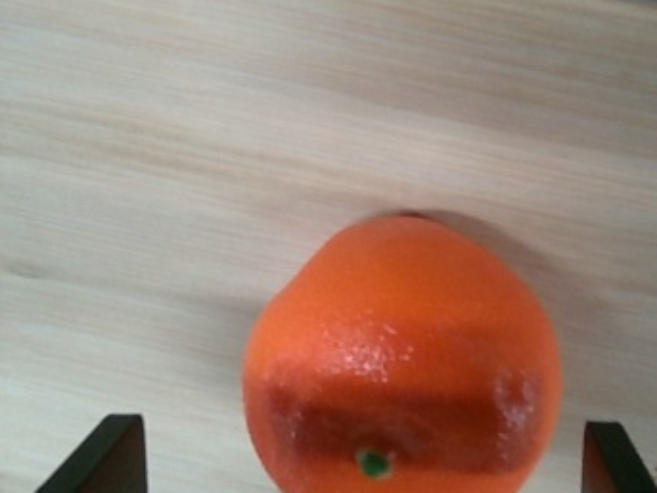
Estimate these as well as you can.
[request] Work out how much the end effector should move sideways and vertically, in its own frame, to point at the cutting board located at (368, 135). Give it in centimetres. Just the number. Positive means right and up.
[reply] -0.1, 7.1
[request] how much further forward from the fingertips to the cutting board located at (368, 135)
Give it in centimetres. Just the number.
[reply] 3.4
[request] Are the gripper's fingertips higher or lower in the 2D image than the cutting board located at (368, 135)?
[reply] lower
